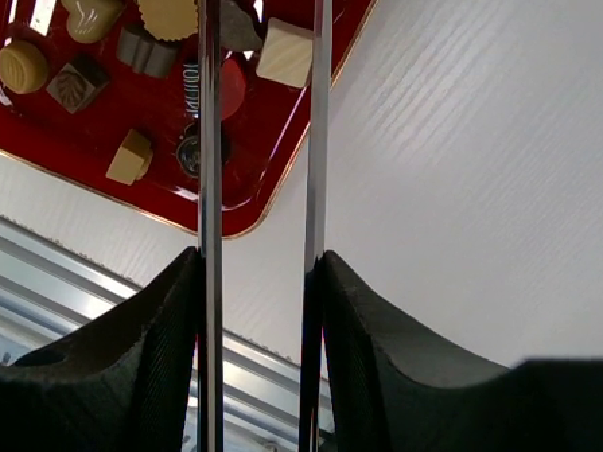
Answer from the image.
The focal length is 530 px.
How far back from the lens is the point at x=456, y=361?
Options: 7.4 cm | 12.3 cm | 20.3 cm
7.4 cm
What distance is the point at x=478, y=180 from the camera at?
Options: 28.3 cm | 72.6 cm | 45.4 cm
28.3 cm
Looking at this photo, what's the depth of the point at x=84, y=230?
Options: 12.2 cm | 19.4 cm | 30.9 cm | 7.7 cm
30.9 cm
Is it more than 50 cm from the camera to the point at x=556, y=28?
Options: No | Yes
No
